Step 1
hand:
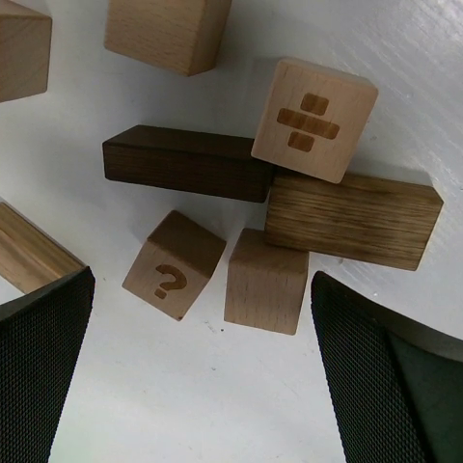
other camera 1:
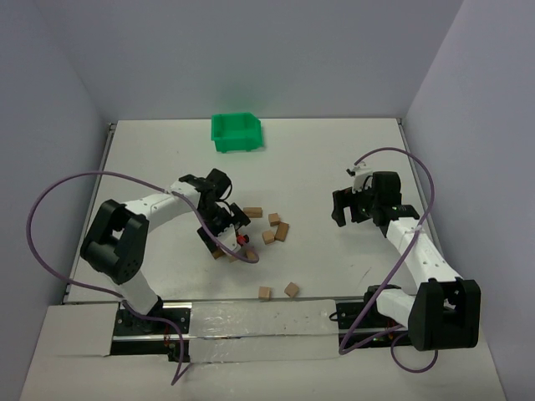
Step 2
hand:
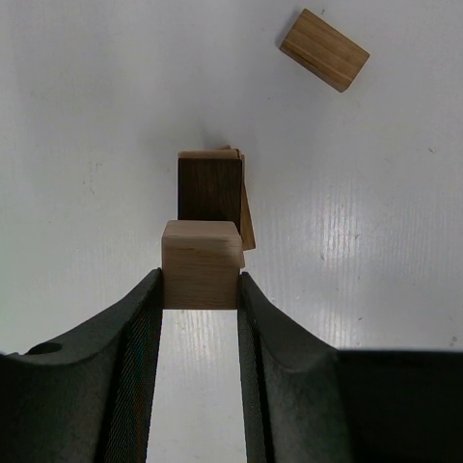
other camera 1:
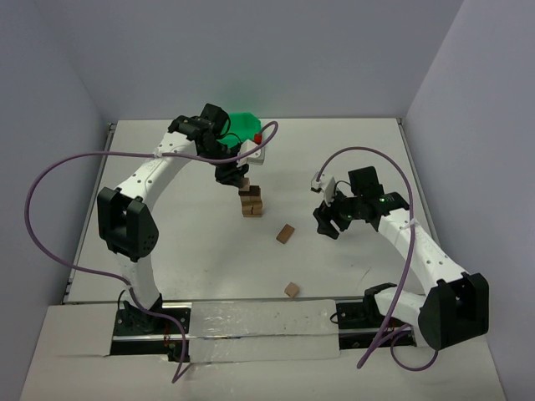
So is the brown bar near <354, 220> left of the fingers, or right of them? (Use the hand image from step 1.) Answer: Right.
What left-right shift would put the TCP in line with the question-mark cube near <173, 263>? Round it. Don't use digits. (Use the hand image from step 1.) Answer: Left by one centimetre.
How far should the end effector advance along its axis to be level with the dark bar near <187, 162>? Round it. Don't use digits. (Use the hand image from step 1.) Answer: Two centimetres.
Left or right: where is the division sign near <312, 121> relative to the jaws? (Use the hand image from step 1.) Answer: Right.
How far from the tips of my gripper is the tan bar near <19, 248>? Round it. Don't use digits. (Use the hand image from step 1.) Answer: Ten centimetres.
